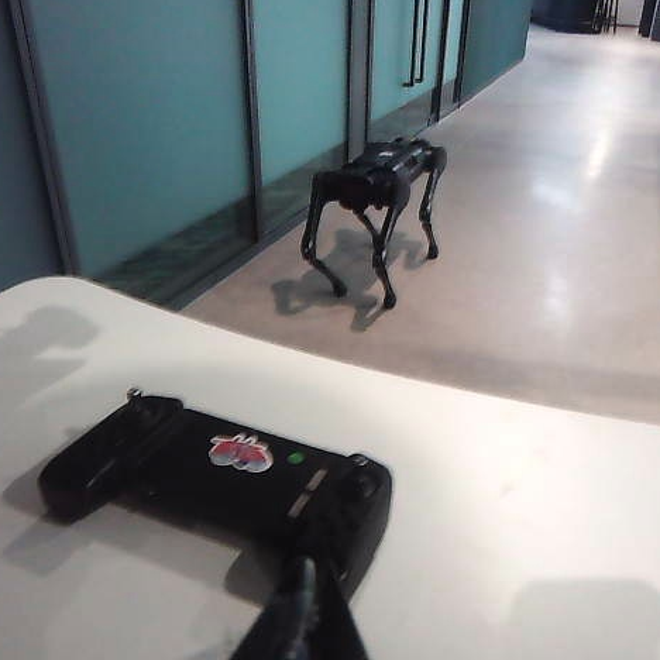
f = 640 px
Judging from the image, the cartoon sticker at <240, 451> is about 1.6 inches long.
